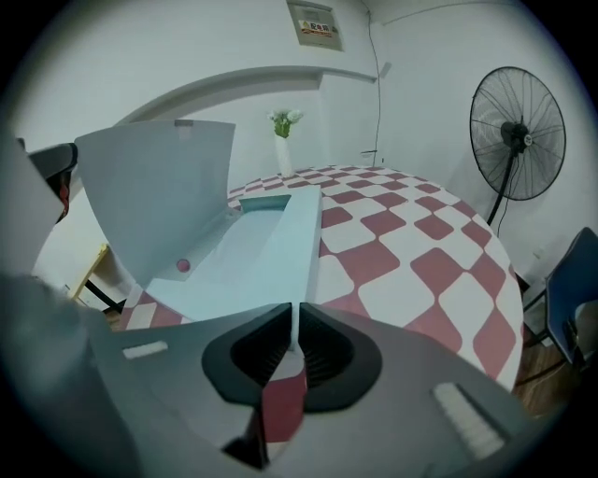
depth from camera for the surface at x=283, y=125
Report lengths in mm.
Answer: Around 499 mm.
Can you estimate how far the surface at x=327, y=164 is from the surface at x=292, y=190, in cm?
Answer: Somewhere around 116.7 cm.
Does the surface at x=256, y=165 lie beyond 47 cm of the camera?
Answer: Yes.
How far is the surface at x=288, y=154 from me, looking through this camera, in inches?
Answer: Depth: 22.4 in.
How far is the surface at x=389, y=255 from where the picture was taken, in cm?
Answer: The surface at x=389, y=255 sits about 19.6 cm away.
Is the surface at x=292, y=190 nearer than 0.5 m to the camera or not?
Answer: Yes.
